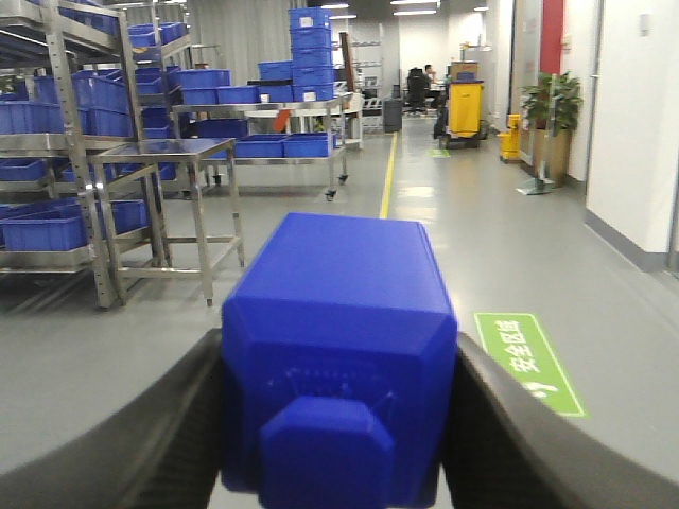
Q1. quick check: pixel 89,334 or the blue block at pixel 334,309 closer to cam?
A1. In the comparison between pixel 89,334 and the blue block at pixel 334,309, the closer to the camera is the blue block at pixel 334,309.

